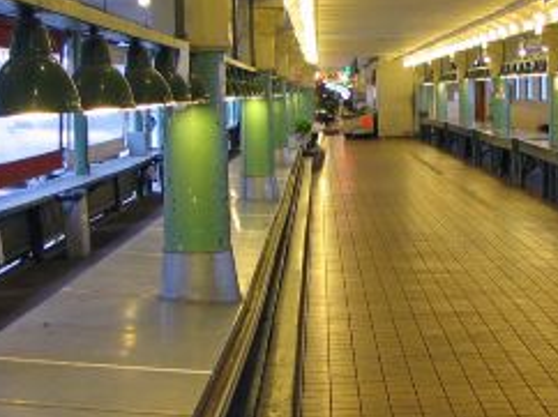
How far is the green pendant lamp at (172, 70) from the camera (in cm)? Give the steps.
Edge pixels: (162, 46), (181, 102)
True span ≈ 34.7 cm
Span in pixels = √((181 - 162)² + (102 - 46)²) = 59 px
Focal length ≈ 1120 px
Depth = focal length × true span / span in pixels = 1120 × 34.7 / 59 = 658.7 cm
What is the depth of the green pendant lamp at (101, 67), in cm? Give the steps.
Edge pixels: (91, 28), (109, 108)
True span ≈ 32.6 cm
Span in pixels = √((109 - 91)² + (108 - 28)²) = 82 px
Depth = focal length × true span / span in pixels = 1120 × 32.6 / 82 = 445.3 cm
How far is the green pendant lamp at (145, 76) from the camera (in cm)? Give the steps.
Edge pixels: (130, 41), (162, 104)
True span ≈ 35.1 cm
Span in pixels = √((162 - 130)² + (104 - 41)²) = 71 px
Depth = focal length × true span / span in pixels = 1120 × 35.1 / 71 = 553.7 cm
